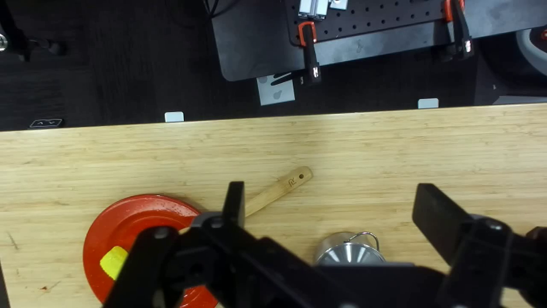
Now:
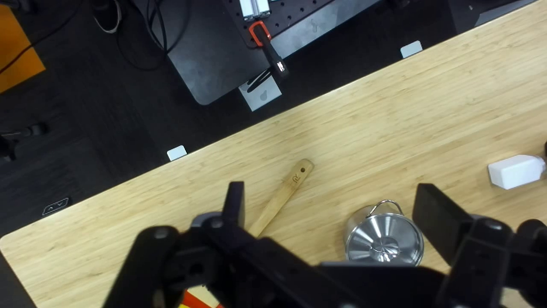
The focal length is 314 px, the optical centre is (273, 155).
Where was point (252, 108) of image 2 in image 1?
[262, 103]
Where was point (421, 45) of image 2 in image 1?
[438, 104]
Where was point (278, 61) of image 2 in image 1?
[315, 67]
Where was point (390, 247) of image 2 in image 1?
hidden
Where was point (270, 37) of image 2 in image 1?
[315, 40]
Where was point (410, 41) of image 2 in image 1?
[430, 96]
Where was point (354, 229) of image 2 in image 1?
[328, 250]
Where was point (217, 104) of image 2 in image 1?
[231, 85]
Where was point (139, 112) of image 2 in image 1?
[153, 65]
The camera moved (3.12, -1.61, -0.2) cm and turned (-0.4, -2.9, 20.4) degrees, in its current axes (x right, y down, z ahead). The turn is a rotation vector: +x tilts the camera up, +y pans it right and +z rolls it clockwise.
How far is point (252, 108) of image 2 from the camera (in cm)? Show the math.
Match in image 1: (262, 103)
Lens distortion: small
Corrected for the turn = (262, 103) rotated by (0.4, 2.9, -20.4) degrees = (260, 105)
Disparity in x = 260 - 252 = 8 px, too small to triangulate
Depth by eye ≈ 134.1 cm
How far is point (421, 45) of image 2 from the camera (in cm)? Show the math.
Match in image 1: (438, 104)
Lens distortion: small
Corrected for the turn = (438, 104) rotated by (0.4, 2.9, -20.4) degrees = (429, 42)
Disparity in x = 429 - 421 = 8 px, too small to triangulate
Depth by eye ≈ 127.9 cm
